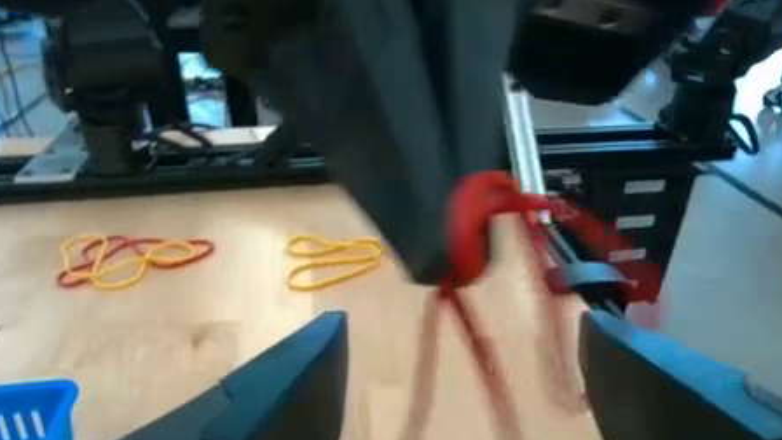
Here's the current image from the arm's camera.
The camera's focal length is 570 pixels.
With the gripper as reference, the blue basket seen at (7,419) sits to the left.
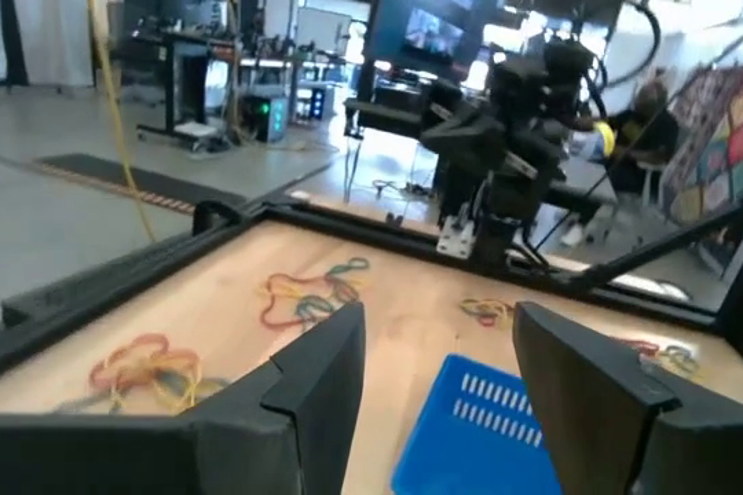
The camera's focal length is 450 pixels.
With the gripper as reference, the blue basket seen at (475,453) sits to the right.
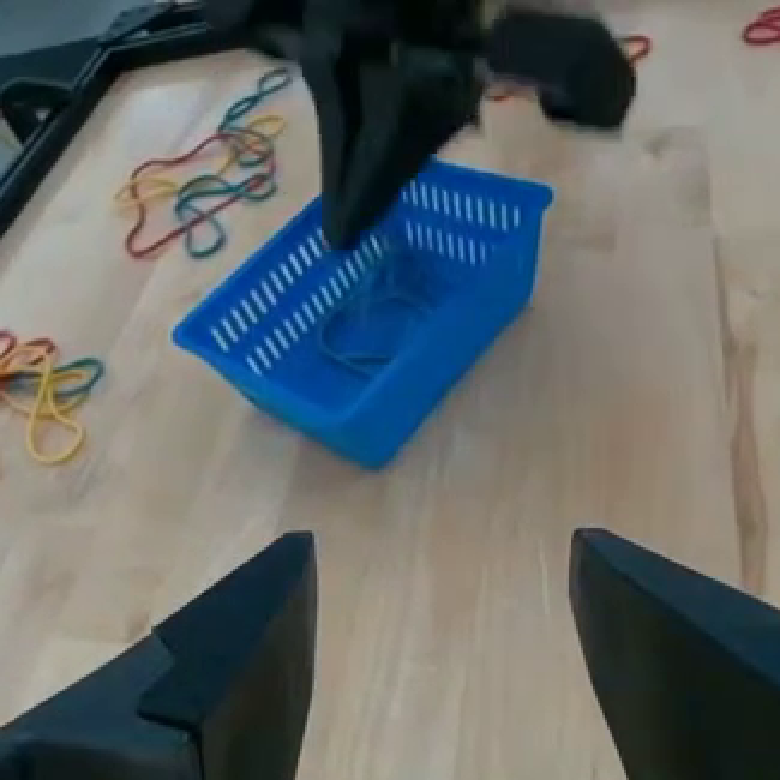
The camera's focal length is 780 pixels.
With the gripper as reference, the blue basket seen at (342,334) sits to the left.
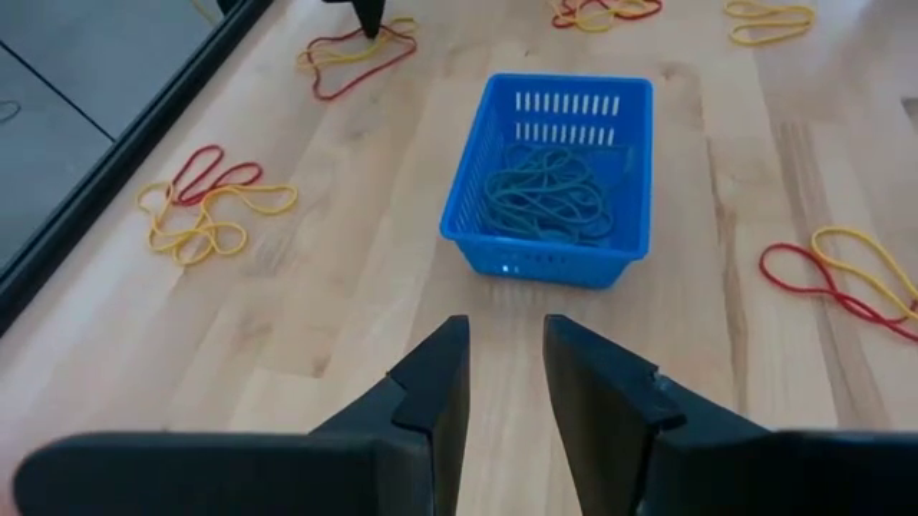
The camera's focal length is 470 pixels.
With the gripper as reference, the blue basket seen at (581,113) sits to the right.
